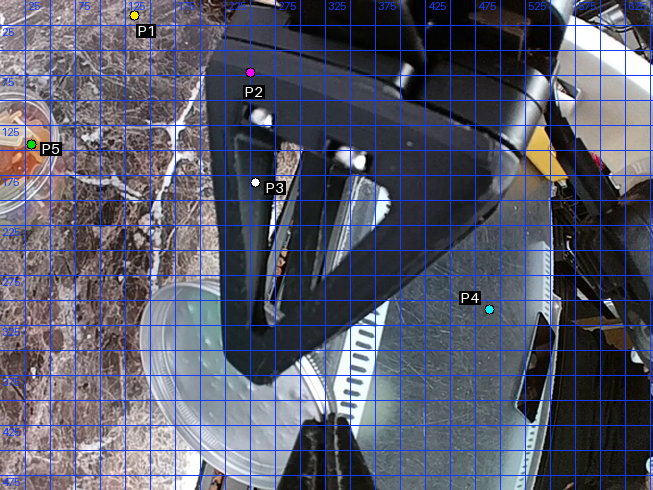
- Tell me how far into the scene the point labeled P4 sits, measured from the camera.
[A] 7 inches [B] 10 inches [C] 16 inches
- C
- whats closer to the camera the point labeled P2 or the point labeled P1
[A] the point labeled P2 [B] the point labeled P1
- A
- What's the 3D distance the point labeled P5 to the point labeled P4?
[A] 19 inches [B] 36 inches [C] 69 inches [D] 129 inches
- A
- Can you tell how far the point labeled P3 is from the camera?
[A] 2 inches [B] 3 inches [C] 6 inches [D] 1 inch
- B
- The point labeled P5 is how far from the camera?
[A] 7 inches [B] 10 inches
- A
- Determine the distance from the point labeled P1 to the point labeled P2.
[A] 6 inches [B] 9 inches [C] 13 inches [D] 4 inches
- C
